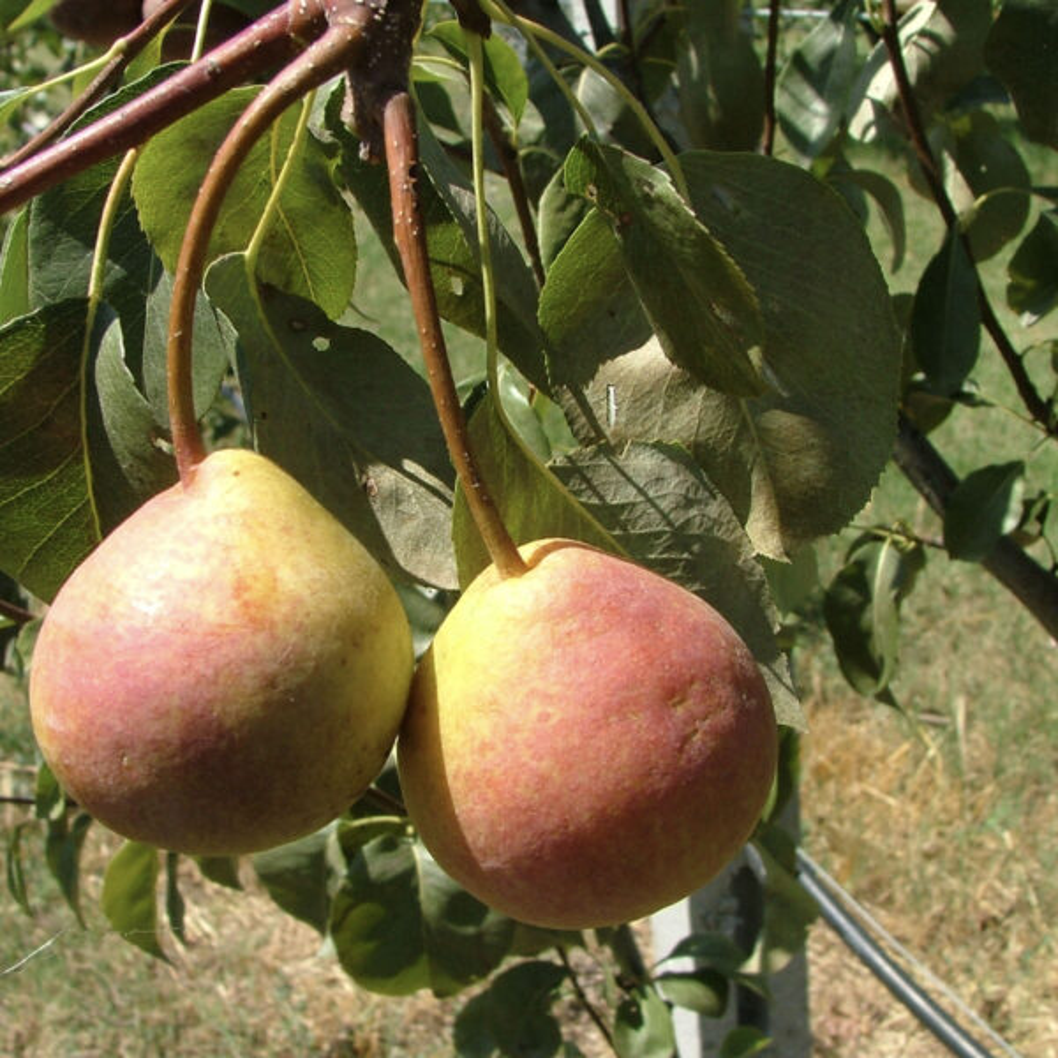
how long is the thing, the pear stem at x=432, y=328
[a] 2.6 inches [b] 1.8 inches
[a] 2.6 inches
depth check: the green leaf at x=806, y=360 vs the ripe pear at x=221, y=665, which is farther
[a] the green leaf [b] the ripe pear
[a] the green leaf
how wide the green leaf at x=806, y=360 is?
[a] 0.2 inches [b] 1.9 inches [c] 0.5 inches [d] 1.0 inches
[b] 1.9 inches
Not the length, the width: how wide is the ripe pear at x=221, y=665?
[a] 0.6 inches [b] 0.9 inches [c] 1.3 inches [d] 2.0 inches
[d] 2.0 inches
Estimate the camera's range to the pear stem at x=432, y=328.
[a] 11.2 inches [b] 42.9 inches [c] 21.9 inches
[a] 11.2 inches
